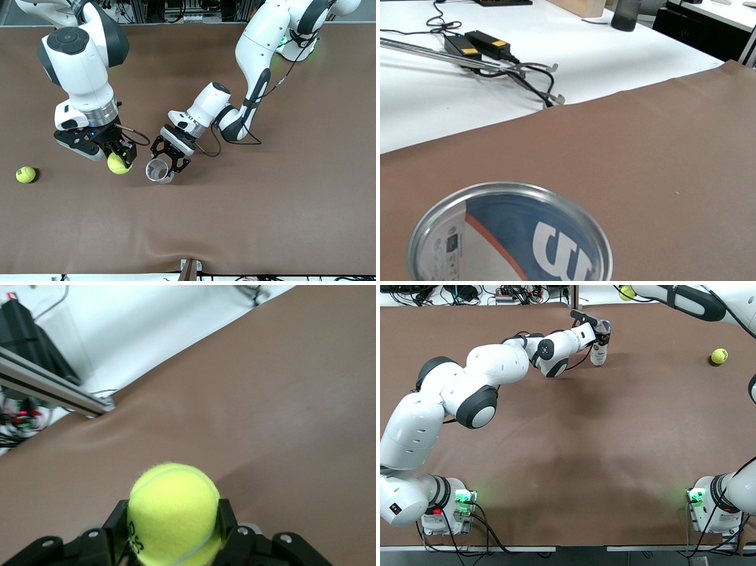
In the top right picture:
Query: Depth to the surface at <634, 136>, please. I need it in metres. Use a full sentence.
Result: Looking through the camera, the surface at <634, 136> is about 0.643m away.
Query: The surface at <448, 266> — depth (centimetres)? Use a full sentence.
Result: The distance from the camera to the surface at <448, 266> is 15.8cm.
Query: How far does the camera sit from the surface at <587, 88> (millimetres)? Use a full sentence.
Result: The distance from the camera to the surface at <587, 88> is 787mm.
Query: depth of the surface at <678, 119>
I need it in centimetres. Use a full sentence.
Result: The surface at <678, 119> is at a depth of 73.5cm.
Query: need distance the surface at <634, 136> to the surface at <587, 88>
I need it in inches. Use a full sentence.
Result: distance from the surface at <634, 136> to the surface at <587, 88> is roughly 7.6in
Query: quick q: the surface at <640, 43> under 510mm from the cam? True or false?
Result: False.
